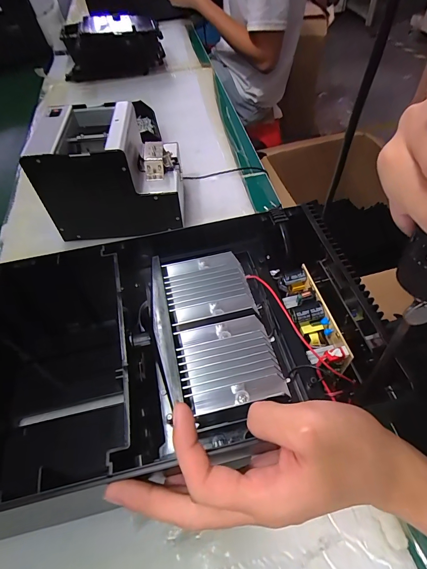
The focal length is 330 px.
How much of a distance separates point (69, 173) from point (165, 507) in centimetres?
37.2

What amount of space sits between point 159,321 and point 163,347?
0.077ft

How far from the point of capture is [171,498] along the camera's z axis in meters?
0.18

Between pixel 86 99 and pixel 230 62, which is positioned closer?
pixel 86 99

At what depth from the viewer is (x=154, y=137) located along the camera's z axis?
1.871ft

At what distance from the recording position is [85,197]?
0.43 m

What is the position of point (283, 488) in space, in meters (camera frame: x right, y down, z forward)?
(0.035, 0.101, 0.163)

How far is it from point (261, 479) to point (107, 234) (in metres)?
0.41

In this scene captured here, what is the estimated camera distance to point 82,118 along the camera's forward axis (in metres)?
0.46

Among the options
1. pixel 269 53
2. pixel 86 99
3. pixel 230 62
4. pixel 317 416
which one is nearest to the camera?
pixel 317 416

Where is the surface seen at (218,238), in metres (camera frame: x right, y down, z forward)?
(0.005, -0.045, 0.326)

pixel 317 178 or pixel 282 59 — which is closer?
pixel 282 59

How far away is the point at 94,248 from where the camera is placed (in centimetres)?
29.7

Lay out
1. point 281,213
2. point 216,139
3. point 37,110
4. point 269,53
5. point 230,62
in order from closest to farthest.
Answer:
point 281,213 < point 216,139 < point 37,110 < point 269,53 < point 230,62

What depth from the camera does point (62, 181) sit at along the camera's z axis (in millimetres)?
410

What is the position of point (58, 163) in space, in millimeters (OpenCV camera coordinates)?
(-184, -144, 390)

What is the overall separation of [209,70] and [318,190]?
2.227 feet

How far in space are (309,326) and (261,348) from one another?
56 millimetres

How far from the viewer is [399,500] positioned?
174 mm

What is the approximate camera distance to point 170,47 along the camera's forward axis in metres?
0.93

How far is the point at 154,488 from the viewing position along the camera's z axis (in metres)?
0.18

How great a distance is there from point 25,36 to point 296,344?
1.17 metres

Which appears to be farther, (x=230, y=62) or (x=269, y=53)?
(x=230, y=62)
